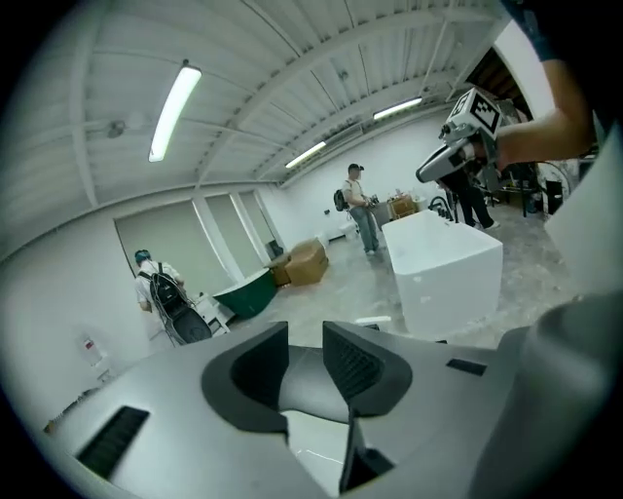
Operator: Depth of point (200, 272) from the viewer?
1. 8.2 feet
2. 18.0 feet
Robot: 1
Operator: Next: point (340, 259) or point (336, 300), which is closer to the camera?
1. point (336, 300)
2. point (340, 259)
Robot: 1
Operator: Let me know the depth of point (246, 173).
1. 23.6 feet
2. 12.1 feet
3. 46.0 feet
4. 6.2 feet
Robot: 2
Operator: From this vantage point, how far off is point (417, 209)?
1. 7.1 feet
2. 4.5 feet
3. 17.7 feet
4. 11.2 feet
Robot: 4
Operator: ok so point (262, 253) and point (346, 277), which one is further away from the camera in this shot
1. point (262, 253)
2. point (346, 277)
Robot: 1
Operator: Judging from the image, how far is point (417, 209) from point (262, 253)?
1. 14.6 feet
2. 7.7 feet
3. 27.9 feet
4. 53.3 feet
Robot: 1
